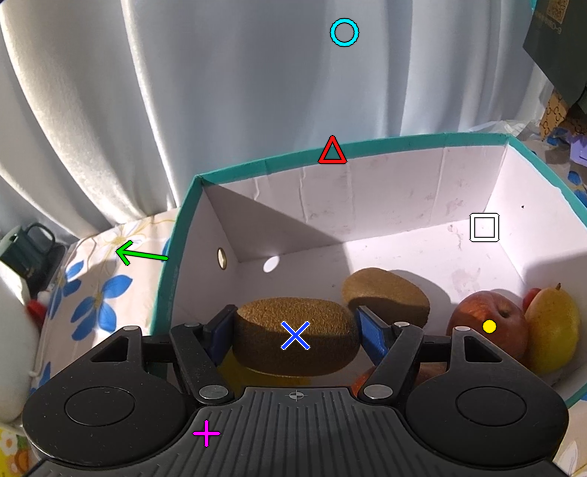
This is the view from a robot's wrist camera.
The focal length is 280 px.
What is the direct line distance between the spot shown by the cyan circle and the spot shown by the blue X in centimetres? Around 32.8 centimeters.
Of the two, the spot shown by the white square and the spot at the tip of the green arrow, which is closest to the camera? The nearer one is the spot shown by the white square.
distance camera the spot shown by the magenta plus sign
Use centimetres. I'd say 4.6 centimeters.
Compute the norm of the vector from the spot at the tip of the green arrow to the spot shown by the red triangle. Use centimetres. 30.7 centimeters
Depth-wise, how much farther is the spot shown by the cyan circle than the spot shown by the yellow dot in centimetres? Looks like 12.8 centimeters.
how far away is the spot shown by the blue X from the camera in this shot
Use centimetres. Roughly 11.6 centimeters.
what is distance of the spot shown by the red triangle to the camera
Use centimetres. Roughly 19.8 centimeters.
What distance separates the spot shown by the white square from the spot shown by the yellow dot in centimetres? They're about 16.4 centimeters apart.
